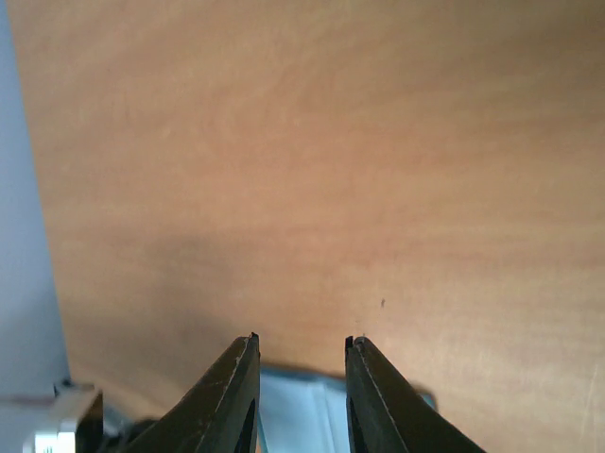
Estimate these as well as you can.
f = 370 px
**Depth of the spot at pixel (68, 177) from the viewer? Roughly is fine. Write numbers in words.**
Four hundred ninety-seven millimetres

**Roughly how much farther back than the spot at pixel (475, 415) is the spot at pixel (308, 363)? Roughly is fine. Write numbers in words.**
Seventy-one millimetres

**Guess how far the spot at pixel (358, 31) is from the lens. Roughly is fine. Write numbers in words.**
Two hundred seven millimetres

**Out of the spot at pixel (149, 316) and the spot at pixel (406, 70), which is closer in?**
The spot at pixel (406, 70)

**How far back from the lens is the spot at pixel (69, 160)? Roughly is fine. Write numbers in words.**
Four hundred eighty-nine millimetres

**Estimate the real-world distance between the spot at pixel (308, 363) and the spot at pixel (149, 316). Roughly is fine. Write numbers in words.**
Two hundred twenty-two millimetres

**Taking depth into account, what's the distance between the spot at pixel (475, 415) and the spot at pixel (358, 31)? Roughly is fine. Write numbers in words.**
Two hundred twenty millimetres

